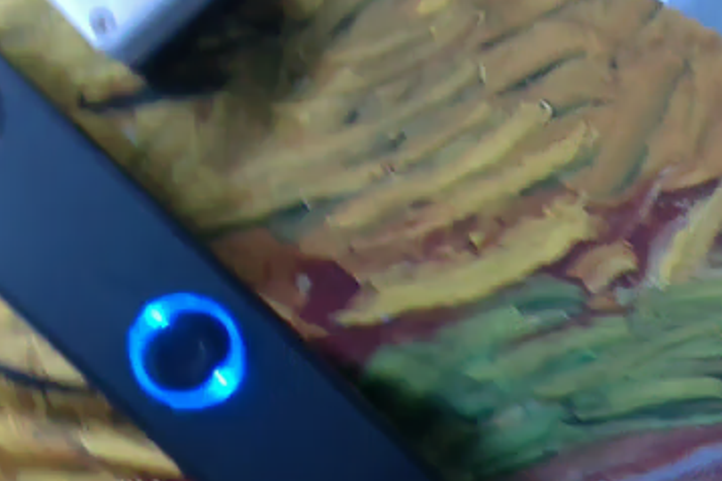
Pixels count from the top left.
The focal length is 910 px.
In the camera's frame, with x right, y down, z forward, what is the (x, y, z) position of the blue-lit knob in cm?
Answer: (-5.6, 2.2, 29.9)
